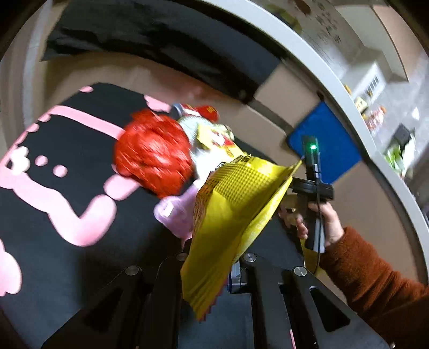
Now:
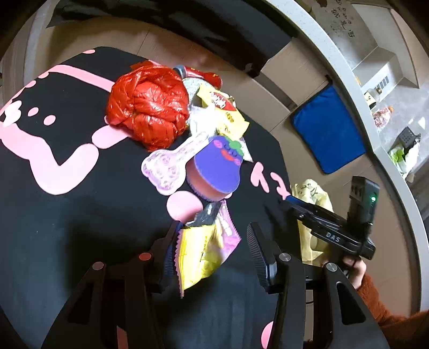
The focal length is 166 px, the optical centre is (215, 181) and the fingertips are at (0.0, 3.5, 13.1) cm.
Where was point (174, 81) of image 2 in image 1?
[175, 129]
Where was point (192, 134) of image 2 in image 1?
[197, 177]
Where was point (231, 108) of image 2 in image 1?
[230, 144]
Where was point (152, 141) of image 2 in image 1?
[162, 189]
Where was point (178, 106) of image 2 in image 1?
[181, 154]
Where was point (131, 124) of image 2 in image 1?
[140, 175]
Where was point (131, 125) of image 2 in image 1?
[140, 175]
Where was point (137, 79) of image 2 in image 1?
[141, 133]
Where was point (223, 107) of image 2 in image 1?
[222, 145]
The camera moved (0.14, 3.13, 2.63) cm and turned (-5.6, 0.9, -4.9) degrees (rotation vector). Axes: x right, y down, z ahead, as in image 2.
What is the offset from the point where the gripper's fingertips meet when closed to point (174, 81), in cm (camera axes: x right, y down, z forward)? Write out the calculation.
In image 1: (175, 129)
Lens distortion: too large to triangulate
Estimated depth ≈ 17.0 cm
Right of the camera ≈ -5.0 cm
Down from the camera ≈ -12.2 cm
From the fingertips = (right, down, depth) - fingertips = (-5.0, -12.2, 17.0) - (0.0, 3.5, 13.1) = (-5.0, -15.7, 3.9) cm
Between the fingers? no
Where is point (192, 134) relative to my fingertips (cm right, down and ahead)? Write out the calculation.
In image 1: (197, 177)
Lens distortion: too large to triangulate
Estimated depth ≈ 20.7 cm
Right of the camera ≈ -2.9 cm
Down from the camera ≈ -6.1 cm
From the fingertips = (right, down, depth) - fingertips = (-2.9, -6.1, 20.7) - (0.0, 3.5, 13.1) = (-2.9, -9.6, 7.6) cm
Between the fingers? no
